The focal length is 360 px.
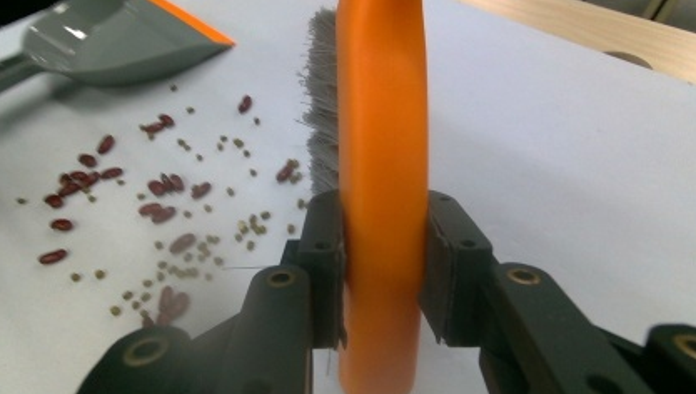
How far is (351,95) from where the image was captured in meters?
0.09

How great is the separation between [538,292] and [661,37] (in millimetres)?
396

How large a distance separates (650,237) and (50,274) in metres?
0.36

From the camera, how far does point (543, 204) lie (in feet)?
0.73

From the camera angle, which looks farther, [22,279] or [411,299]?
[22,279]

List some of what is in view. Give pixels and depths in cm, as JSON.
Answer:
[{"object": "handle", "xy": [381, 124], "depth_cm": 8.4}, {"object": "beans", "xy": [164, 216], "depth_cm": 24.2}]

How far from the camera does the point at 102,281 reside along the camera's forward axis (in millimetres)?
222

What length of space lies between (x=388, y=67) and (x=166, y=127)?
265 mm

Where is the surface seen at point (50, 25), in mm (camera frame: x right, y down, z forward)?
(-293, -169, 355)

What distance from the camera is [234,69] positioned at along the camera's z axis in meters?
0.33

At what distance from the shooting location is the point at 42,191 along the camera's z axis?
0.884ft

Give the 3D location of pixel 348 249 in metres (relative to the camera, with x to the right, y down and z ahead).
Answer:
(0.000, 0.013, 0.091)

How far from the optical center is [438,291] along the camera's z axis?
81 millimetres

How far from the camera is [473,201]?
0.23 meters

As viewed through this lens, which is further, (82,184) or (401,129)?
(82,184)

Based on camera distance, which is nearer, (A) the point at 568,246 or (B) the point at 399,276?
(B) the point at 399,276

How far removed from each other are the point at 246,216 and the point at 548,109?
0.23m

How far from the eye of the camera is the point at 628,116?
0.837 ft
